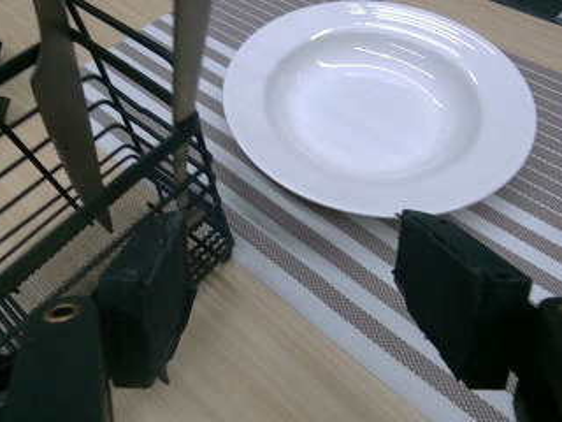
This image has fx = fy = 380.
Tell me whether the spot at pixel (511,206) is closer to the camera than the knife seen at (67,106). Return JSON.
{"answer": false}

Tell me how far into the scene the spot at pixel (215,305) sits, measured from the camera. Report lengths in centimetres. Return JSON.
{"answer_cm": 22.5}

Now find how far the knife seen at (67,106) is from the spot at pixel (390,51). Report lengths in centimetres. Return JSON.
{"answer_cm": 25.5}

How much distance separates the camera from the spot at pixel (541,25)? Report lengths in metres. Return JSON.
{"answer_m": 0.368}

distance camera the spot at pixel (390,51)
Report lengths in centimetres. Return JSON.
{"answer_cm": 31.7}

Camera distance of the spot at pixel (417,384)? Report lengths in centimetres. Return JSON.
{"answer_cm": 20.6}

